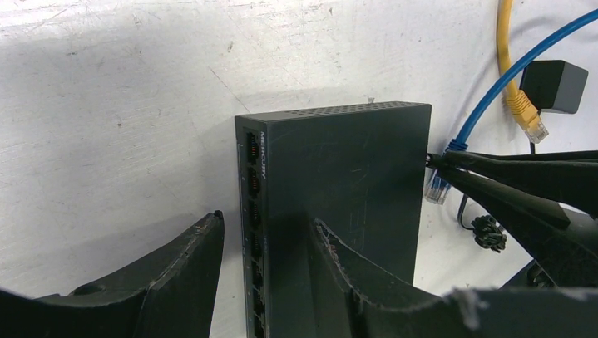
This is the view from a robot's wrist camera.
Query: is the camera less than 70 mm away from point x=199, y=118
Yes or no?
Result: no
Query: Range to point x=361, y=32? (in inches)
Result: The camera is 7.2 in from point x=361, y=32.
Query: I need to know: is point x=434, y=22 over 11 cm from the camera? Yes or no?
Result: yes
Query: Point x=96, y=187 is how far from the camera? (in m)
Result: 0.124 m, roughly.
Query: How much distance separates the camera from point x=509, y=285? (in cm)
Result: Roughly 37.4 cm.
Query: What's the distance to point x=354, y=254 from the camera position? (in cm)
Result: 10.1 cm from the camera.
